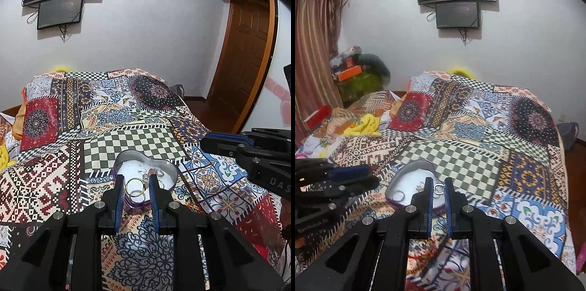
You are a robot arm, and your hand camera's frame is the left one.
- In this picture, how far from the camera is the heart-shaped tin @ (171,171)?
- 219 mm
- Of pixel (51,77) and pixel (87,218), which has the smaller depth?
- Pixel (87,218)
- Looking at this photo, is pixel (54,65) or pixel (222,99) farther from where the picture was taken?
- Pixel (222,99)
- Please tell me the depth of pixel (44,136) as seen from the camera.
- 385 mm
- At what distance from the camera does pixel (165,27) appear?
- 1087 mm
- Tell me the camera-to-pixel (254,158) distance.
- 86 mm
